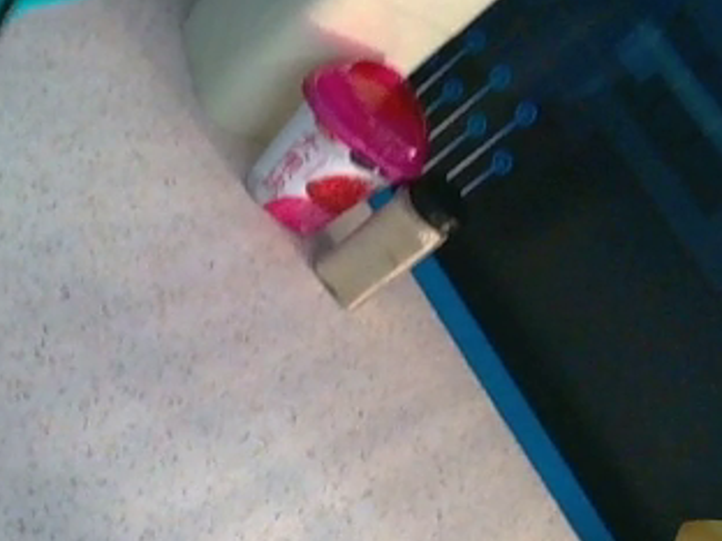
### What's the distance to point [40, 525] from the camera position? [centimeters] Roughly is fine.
Approx. 39 centimeters

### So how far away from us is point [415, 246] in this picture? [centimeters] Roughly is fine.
Approx. 59 centimeters

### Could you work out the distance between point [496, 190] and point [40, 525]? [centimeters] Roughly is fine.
Approx. 46 centimeters

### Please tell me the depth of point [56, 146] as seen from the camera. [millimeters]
Approx. 523 millimeters

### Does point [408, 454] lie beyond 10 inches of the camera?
Yes

